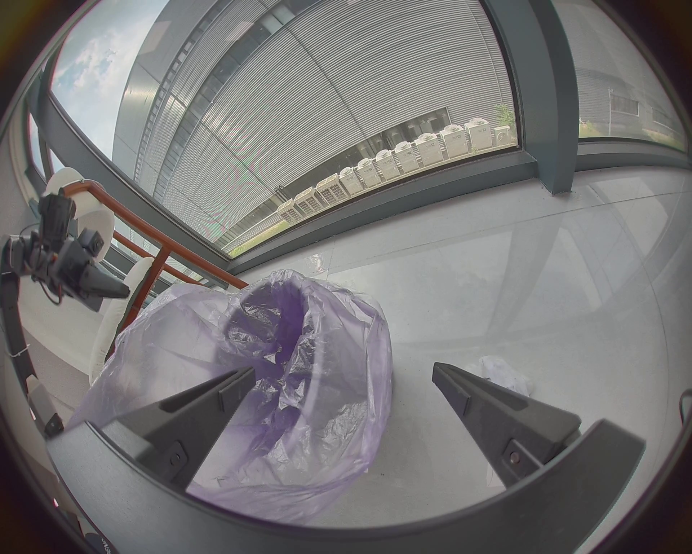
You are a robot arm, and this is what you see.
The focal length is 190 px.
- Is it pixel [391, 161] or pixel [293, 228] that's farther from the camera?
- My answer is pixel [293, 228].
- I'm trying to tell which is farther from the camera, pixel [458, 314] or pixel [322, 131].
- Pixel [322, 131], by depth.
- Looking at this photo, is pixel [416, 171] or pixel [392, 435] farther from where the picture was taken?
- The more distant is pixel [416, 171].
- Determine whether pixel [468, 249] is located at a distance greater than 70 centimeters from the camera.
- No.
